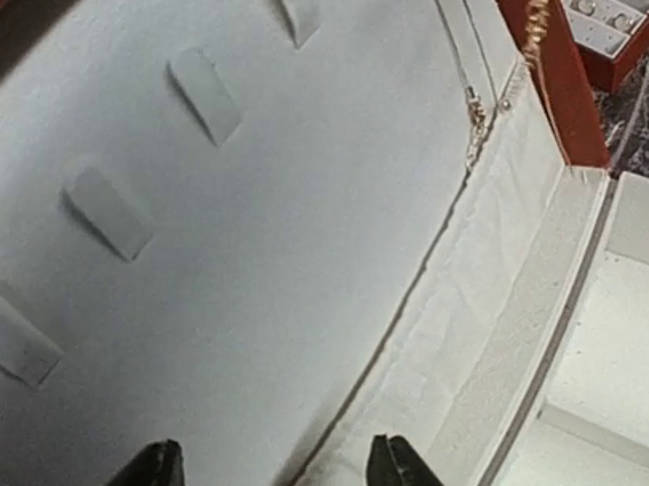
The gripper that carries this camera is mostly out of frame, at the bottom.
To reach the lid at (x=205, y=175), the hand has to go left.
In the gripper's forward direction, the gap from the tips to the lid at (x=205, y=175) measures 0.8 inches.
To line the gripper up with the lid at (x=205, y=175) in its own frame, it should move 0.5 inches to the left and 2.0 inches up.
